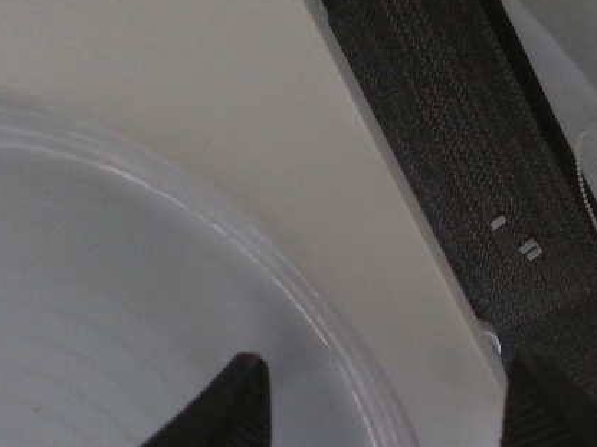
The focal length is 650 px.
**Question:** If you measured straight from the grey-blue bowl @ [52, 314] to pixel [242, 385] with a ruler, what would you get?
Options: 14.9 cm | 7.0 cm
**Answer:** 7.0 cm

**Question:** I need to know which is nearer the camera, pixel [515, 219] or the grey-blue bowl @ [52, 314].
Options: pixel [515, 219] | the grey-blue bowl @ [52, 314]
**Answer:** the grey-blue bowl @ [52, 314]

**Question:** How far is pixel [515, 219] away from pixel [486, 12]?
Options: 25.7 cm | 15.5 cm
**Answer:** 25.7 cm

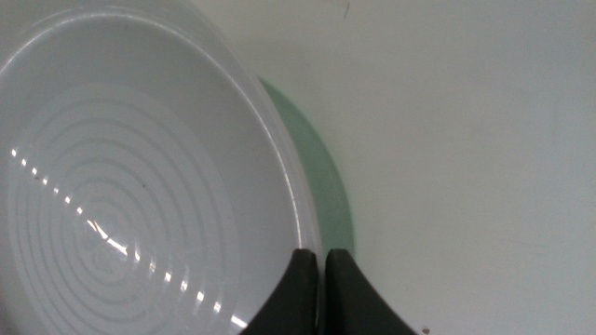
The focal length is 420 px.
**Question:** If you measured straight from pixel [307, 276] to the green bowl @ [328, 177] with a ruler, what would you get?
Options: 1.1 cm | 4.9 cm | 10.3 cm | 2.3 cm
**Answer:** 10.3 cm

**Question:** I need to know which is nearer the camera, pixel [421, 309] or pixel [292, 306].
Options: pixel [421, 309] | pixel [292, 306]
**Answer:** pixel [292, 306]

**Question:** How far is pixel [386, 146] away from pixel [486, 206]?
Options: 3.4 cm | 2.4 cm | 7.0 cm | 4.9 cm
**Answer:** 4.9 cm

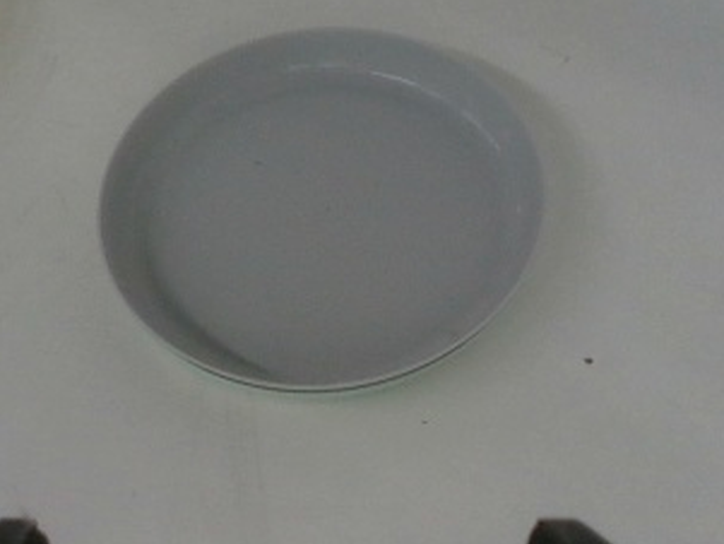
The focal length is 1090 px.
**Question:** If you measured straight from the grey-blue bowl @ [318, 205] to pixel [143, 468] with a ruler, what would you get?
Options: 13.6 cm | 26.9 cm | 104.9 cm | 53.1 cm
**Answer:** 13.6 cm

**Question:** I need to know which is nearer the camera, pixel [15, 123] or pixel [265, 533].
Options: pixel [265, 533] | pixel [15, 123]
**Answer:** pixel [265, 533]

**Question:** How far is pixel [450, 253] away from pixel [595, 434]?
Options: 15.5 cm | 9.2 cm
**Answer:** 9.2 cm

